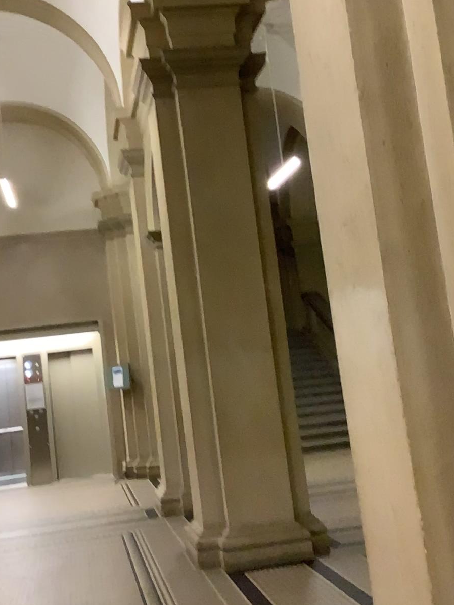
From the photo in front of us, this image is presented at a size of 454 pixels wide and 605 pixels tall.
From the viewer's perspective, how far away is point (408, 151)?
2.45 meters

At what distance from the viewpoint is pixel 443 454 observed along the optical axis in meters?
2.35

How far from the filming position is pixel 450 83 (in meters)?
2.31

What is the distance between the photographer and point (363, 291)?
252 cm

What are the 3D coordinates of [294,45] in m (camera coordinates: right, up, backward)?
(0.24, 0.91, -2.83)

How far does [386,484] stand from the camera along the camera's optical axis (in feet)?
8.52

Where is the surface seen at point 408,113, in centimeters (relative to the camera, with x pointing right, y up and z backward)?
(55, 58, -246)

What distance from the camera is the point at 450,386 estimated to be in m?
2.35

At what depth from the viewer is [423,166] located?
244cm

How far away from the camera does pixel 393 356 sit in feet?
8.10

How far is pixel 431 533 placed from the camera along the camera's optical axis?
92.9 inches
